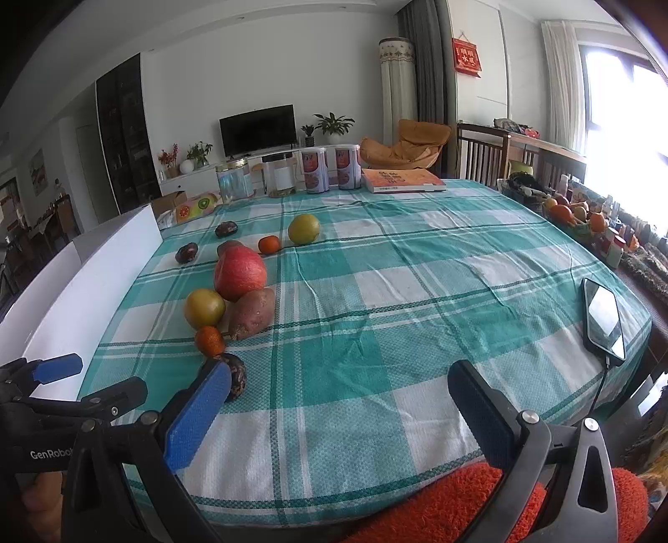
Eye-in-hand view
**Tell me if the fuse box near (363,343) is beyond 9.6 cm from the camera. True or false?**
not found

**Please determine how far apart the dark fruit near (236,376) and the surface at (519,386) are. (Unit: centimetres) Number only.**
24.8

